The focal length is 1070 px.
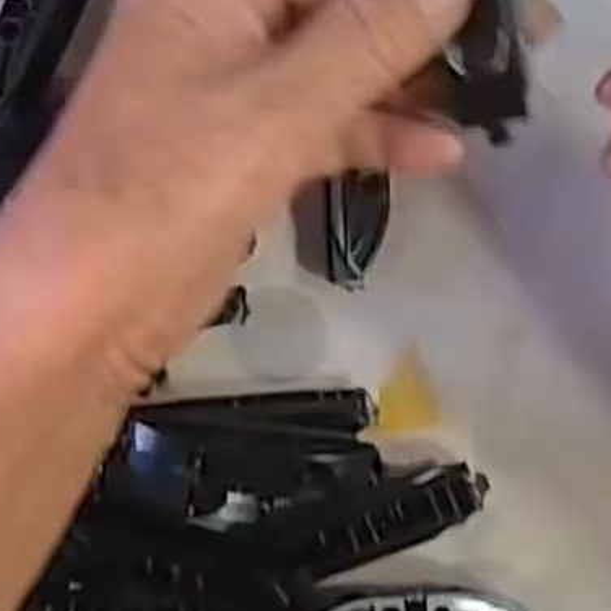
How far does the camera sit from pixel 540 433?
1.162 feet

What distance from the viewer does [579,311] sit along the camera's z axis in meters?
0.35

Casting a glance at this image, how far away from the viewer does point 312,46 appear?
217mm

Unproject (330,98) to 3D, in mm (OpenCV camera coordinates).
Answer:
(5, -43, 221)

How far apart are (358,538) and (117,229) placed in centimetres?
16.2

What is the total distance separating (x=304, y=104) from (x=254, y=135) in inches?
0.49

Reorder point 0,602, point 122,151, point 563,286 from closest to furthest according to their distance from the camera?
point 122,151, point 0,602, point 563,286

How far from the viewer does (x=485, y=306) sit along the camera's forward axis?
352 millimetres

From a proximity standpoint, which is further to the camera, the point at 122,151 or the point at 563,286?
the point at 563,286

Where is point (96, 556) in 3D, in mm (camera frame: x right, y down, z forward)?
(-66, 79, 333)

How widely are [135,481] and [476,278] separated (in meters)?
0.13

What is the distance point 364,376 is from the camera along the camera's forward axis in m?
0.35

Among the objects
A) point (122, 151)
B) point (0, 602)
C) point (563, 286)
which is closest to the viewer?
point (122, 151)

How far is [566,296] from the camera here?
0.35 meters

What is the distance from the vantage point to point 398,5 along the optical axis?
22.6 cm

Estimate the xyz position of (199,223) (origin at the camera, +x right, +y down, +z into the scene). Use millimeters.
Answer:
(-22, -17, 219)

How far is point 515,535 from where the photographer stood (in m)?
0.36

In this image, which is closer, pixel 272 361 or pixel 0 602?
pixel 0 602

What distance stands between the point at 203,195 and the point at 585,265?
0.17 m

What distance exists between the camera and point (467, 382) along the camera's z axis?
13.95 inches

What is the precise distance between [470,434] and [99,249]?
0.588 feet

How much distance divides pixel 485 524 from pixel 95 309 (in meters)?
0.19
